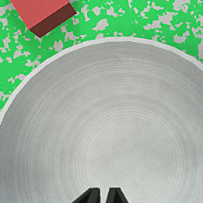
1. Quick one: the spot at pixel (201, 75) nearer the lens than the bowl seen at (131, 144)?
Yes
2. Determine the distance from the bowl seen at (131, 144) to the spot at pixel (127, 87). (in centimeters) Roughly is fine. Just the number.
4
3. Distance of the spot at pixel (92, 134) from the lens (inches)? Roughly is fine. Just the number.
9
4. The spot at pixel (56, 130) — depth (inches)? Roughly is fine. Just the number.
9
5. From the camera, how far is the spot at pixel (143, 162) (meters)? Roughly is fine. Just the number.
0.21
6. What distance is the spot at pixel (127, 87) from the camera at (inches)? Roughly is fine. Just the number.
8
